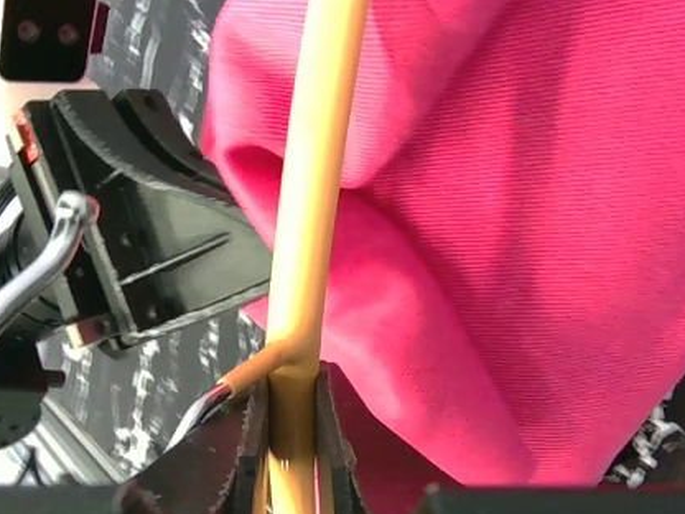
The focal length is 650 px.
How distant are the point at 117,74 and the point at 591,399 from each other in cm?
57.0

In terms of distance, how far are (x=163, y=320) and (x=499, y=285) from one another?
0.413 ft

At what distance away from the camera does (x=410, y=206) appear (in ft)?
0.555

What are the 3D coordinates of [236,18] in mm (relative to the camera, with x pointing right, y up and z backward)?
(-26, 58, -158)

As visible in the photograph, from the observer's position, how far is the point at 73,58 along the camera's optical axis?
0.876 ft

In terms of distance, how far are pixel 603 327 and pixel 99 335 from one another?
0.170 m

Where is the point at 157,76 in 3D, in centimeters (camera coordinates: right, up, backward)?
(-16.3, 15.8, -56.4)

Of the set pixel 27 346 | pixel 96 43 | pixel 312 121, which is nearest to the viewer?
pixel 312 121

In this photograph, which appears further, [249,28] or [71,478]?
[71,478]

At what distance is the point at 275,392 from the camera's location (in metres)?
0.129

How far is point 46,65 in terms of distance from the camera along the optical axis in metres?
0.260

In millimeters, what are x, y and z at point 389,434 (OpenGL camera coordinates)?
(7, -27, -98)

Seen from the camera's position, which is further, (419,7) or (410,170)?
(410,170)

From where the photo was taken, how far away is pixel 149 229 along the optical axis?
9.32 inches

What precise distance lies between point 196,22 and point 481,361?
43.2 centimetres

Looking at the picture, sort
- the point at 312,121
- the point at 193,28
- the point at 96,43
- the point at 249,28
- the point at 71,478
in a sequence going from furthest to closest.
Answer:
1. the point at 71,478
2. the point at 193,28
3. the point at 96,43
4. the point at 249,28
5. the point at 312,121

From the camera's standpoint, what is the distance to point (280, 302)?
12.8 cm

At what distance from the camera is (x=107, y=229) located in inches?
9.26

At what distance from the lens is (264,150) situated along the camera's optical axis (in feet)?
0.539

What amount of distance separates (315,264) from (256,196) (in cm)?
4.4

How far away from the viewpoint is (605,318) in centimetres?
17.6

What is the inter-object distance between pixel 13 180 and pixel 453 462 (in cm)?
19.3

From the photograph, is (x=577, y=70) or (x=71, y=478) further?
(x=71, y=478)
